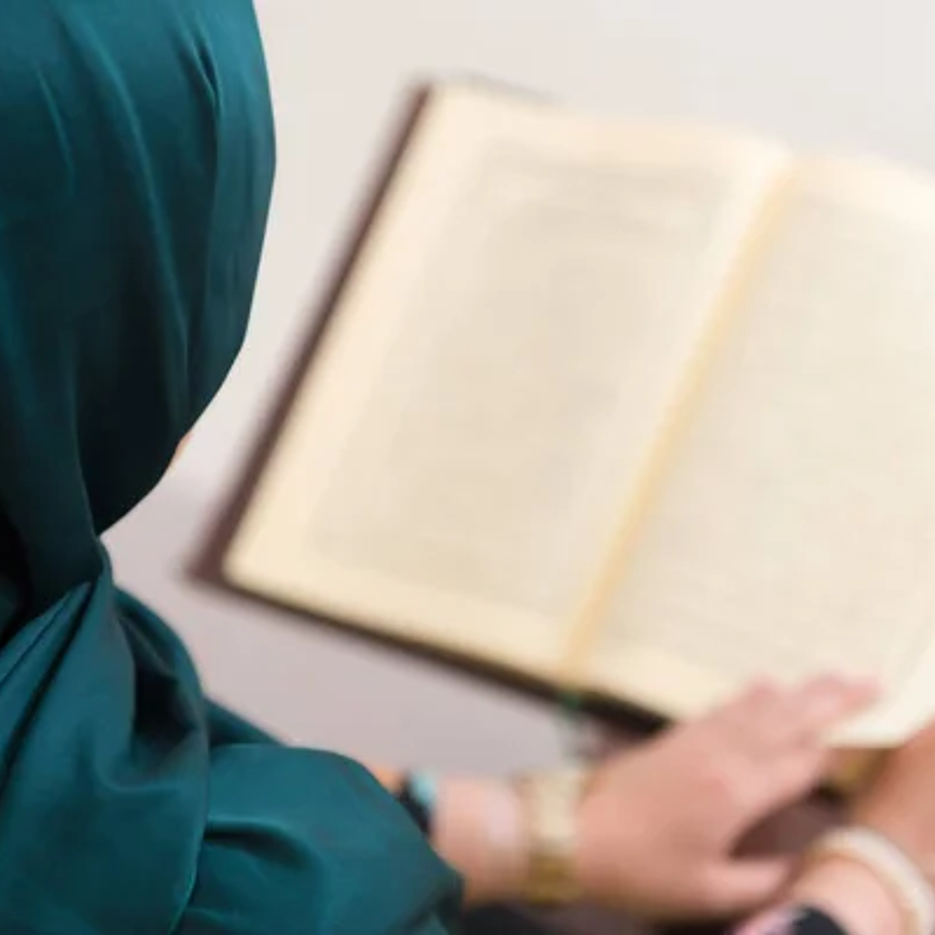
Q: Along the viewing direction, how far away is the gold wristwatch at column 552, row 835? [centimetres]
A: Around 92.7 cm.
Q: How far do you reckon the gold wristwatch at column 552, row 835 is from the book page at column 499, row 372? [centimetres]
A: It's about 19.6 cm.
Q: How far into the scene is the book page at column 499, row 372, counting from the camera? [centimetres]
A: Close to 101.6 cm.
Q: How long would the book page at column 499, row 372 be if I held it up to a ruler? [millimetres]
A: It's about 232 mm long.
